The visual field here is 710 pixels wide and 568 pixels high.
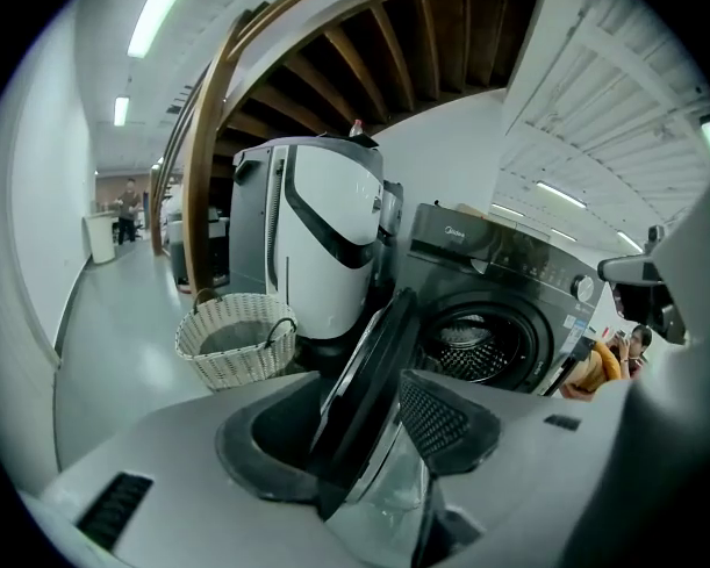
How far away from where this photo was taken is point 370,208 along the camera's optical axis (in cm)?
69.0

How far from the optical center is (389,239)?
135.2cm

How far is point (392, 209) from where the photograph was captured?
1267 mm

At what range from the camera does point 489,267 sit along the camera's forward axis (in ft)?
1.14

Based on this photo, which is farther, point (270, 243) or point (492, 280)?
point (270, 243)

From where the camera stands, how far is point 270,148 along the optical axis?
0.54m

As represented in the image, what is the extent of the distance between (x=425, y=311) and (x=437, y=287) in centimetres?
7.5

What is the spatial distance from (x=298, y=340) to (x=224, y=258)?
1.14 m

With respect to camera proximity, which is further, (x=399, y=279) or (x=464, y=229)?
(x=399, y=279)

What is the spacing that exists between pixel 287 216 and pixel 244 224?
0.24 meters

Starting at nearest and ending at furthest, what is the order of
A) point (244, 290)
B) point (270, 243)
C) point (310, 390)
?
point (310, 390), point (270, 243), point (244, 290)

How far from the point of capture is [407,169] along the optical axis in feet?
4.97

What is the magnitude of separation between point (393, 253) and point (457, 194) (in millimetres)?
919

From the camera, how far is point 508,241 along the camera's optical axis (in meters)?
0.31

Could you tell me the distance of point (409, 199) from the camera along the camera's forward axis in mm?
1620

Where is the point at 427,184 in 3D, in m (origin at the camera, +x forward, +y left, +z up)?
(1.511, -0.701, 0.988)

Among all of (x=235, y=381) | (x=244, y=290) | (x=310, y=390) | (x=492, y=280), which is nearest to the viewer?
(x=310, y=390)

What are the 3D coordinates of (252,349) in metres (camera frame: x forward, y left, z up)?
(0.428, 0.282, -0.178)

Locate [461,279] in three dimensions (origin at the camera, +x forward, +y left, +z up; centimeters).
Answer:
(38.3, -25.8, 1.2)

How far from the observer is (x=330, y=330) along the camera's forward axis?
2.486 feet

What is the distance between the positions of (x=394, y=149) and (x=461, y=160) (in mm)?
670

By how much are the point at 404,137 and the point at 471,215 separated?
66.38 inches

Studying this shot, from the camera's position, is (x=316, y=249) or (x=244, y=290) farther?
(x=244, y=290)
